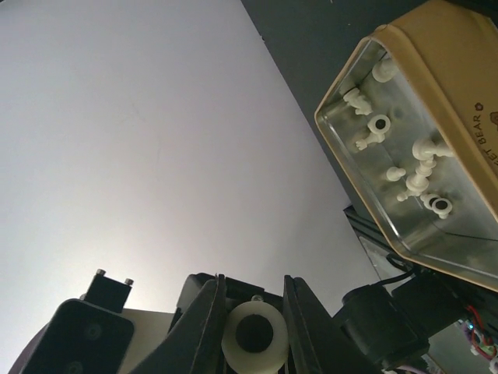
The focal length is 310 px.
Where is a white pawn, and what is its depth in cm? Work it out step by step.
Location: (384, 70)
Edges: (378, 61), (390, 79)
Span in the image = √((390 − 378)² + (79 − 61)²) = 22 px
Physical span ≈ 1.7 cm
Distance from the camera = focal length × physical span ÷ span in the image = 310 × 1.7 ÷ 22 = 24.0 cm
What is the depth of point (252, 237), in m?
0.674
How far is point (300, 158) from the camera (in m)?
0.659
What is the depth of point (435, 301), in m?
0.348
